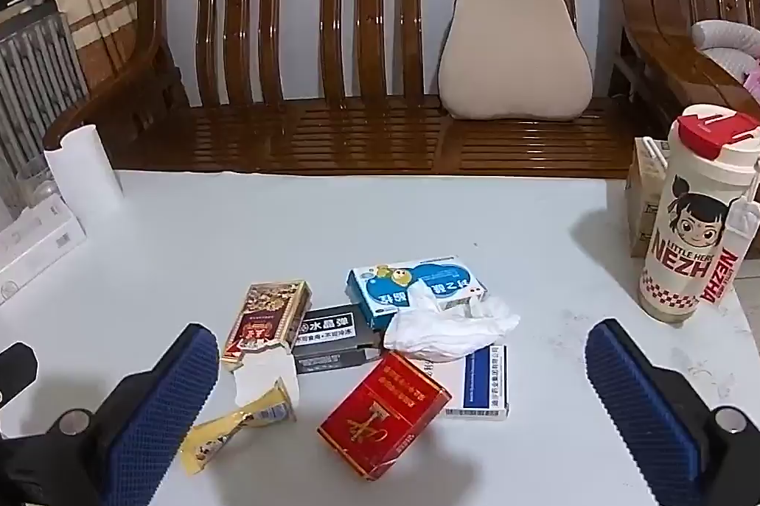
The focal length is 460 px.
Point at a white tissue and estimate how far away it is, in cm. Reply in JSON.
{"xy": [431, 334], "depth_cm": 32.8}
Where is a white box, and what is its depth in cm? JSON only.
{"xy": [46, 230], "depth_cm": 49.4}
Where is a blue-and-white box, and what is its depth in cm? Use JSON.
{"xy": [377, 291], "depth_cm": 38.8}
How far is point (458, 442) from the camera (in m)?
0.31
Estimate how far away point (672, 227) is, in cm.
31.7
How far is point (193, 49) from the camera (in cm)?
143.9
